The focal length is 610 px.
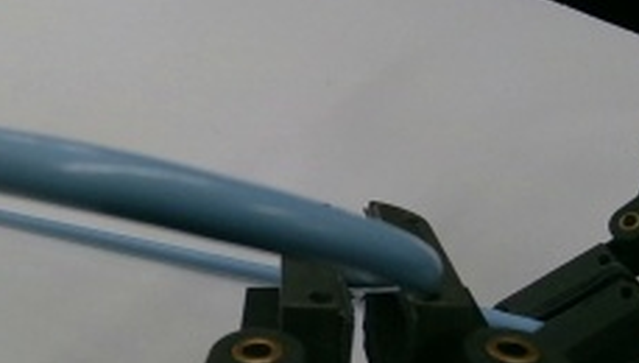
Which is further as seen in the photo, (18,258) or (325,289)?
(18,258)

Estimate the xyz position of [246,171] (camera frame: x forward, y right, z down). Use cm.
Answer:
(27.2, -3.3, -0.4)

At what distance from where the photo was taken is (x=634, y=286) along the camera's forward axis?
0.135 metres

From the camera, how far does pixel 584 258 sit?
0.150 metres

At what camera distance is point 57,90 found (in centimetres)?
29.7

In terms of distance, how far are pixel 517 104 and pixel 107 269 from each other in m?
0.234

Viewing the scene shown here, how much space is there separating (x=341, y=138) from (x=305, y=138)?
1.8 cm

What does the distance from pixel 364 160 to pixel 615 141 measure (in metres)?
0.139

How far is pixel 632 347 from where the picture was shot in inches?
5.28

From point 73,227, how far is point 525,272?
0.598 ft

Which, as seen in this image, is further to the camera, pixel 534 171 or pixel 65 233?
pixel 534 171

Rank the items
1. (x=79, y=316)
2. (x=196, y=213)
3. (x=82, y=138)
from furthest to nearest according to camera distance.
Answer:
(x=82, y=138) > (x=79, y=316) > (x=196, y=213)

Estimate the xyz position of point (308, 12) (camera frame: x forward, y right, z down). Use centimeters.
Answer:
(39.0, -0.8, -10.6)

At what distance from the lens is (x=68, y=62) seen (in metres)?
0.316

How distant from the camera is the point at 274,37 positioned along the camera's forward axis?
362 mm

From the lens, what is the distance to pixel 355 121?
310mm

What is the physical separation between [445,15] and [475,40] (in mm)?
33

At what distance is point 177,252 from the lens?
0.762 feet

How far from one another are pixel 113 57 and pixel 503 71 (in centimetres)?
22.2

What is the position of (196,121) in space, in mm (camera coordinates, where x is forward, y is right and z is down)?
(293, -60, -29)

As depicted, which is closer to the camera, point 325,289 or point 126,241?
point 325,289

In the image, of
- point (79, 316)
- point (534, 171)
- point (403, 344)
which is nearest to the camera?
point (403, 344)

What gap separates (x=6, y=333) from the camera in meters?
0.195
